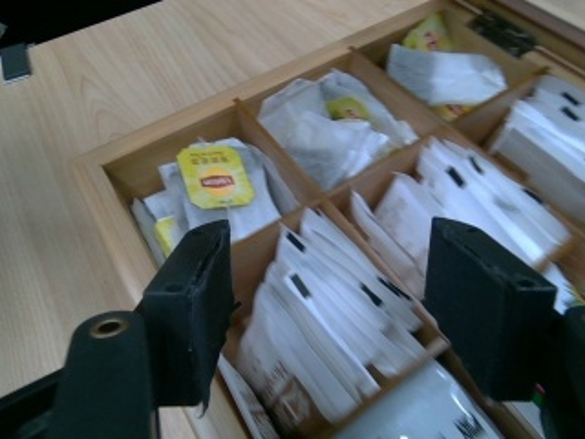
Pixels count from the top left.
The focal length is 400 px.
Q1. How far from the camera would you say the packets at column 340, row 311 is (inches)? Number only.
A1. 5.3

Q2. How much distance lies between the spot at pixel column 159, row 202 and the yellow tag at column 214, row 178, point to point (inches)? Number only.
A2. 1.3

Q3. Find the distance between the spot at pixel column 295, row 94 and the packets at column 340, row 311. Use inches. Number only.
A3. 4.6

